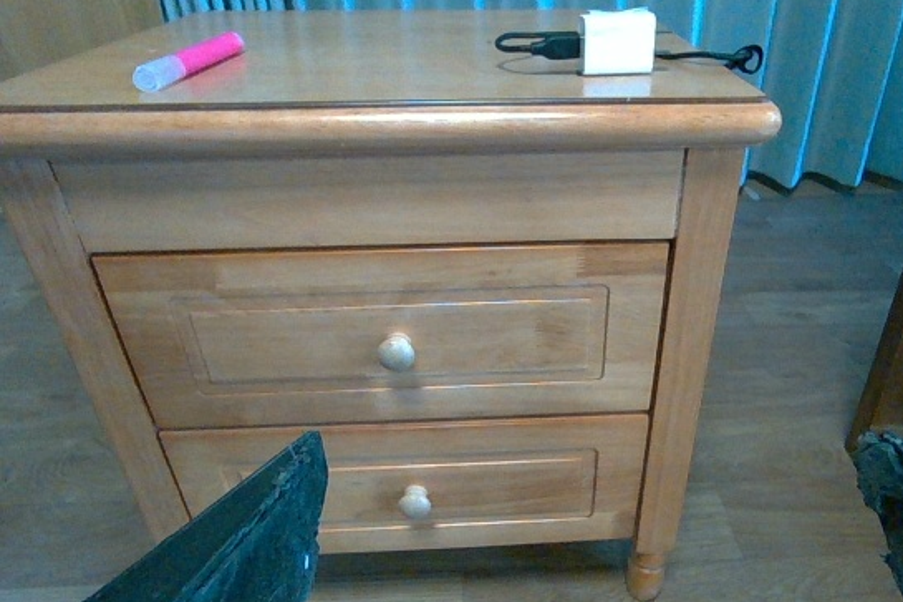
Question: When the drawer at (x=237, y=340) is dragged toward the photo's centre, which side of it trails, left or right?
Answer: left

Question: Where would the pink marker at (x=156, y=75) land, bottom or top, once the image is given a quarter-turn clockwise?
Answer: top

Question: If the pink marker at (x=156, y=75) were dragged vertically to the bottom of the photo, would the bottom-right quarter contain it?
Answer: no

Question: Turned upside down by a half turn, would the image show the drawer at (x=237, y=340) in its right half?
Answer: yes

